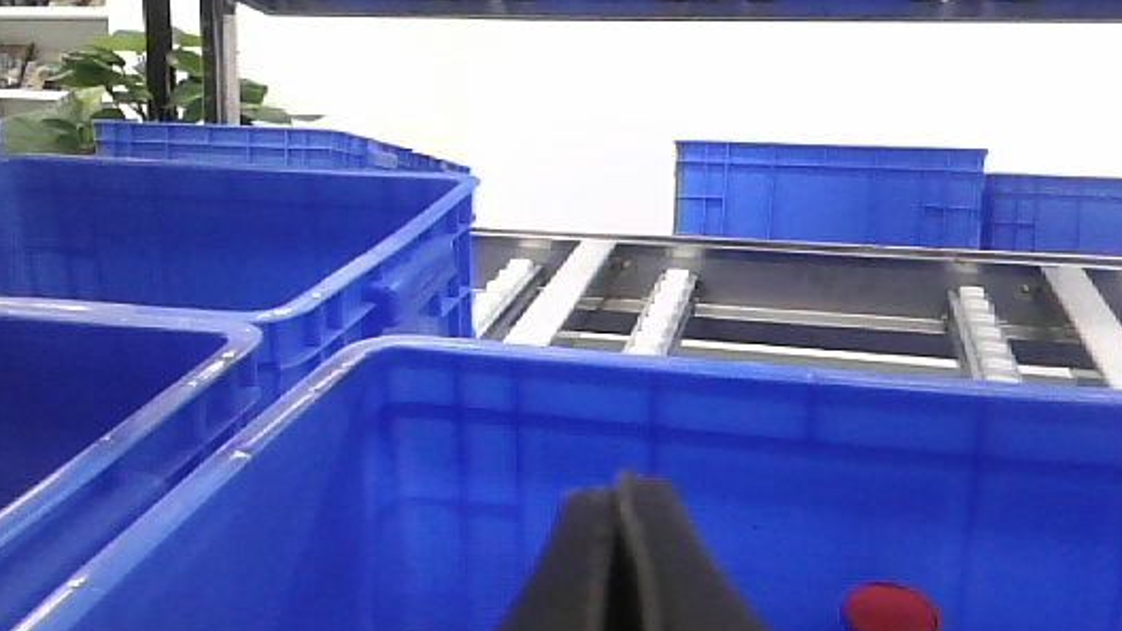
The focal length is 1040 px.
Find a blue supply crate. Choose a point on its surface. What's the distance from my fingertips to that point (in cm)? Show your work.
Where the fingertips would meet: pixel (623, 564), depth ≈ 11.7 cm
Blue supply crate: pixel (738, 190), depth ≈ 154.2 cm
Forward = object depth - fingertip depth = 154.2 - 11.7 = 142.5 cm
Right of the fingertips ≈ 20.6 cm
Down from the fingertips ≈ -16.1 cm
Straight-line distance = sqrt(forward^2 + right^2 + down^2) = sqrt(142.5^2 + 20.6^2 + (-16.1)^2) = 144.9 cm
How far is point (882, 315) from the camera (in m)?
1.126
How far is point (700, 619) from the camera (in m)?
0.084
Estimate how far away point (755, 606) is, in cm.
49.0
